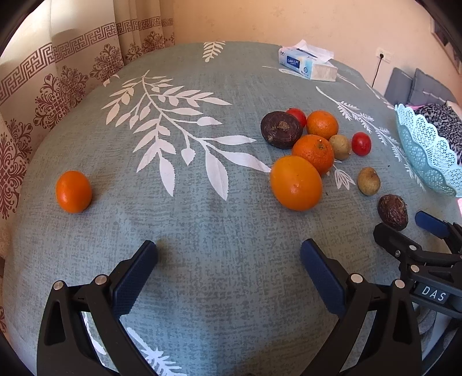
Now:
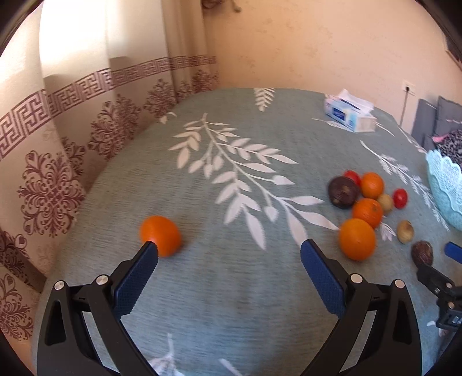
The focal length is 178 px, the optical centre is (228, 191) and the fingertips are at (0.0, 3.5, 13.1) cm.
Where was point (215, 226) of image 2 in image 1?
[127, 174]
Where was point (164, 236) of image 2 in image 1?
[74, 191]
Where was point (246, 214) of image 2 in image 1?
[160, 158]
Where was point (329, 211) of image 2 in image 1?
[262, 151]
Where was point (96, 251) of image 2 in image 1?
[30, 219]
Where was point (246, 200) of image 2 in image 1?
[163, 144]
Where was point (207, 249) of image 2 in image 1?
[115, 200]
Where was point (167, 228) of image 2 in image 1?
[78, 182]
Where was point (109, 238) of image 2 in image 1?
[40, 203]
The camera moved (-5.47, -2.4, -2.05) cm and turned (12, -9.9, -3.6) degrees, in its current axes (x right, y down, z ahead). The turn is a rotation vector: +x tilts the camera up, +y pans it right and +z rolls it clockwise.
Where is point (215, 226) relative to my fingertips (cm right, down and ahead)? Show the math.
Match in image 1: (127, 174)
Lens distortion: too large to triangulate
Depth ≈ 18.2 cm
Right of the camera = (x - centre x) * depth / focal length = (215 - 228) * 18.2 / 178 = -1.3 cm
Down from the camera = (y - centre y) * depth / focal length = (226 - 191) * 18.2 / 178 = 3.6 cm
From the fingertips = (right, down, depth) - fingertips = (-1.3, 3.6, 18.2) - (0.0, 3.5, 13.1) = (-1.3, 0.1, 5.1) cm
Between the fingers? no
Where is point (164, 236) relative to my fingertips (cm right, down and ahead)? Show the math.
Match in image 1: (74, 191)
Lens distortion: too large to triangulate
Depth ≈ 14.3 cm
Right of the camera ≈ -5.6 cm
Down from the camera ≈ 3.9 cm
From the fingertips = (right, down, depth) - fingertips = (-5.6, 3.9, 14.3) - (0.0, 3.5, 13.1) = (-5.6, 0.4, 1.2) cm
Between the fingers? no
